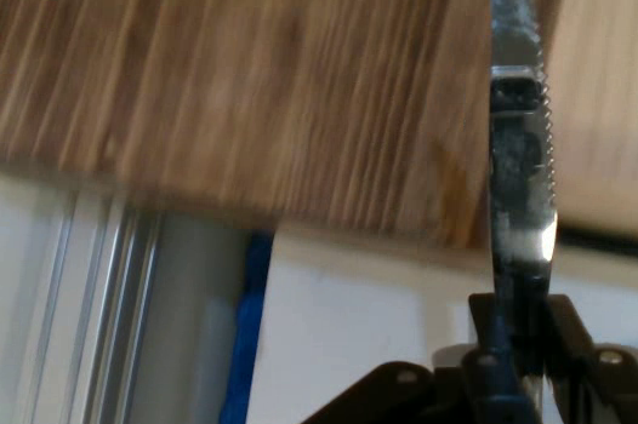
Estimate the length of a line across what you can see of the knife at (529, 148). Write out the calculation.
Physical size ≈ 1.4 cm
Opposite edges: (491, 150), (552, 148)
Size in pixels = √((552 - 491)² + (150 - 148)²) = 61 px
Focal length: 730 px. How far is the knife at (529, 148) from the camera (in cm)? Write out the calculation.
Depth = focal length × physical size / size in pixels = 730 × 1.4 / 61 = 16.8 cm
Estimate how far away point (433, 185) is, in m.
0.340
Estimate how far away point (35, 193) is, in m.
0.546
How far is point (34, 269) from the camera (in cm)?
53.5
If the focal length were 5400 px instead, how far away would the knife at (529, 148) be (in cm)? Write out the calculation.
Depth = focal length × physical size / size in pixels = 5400 × 1.4 / 61 = 123.9 cm
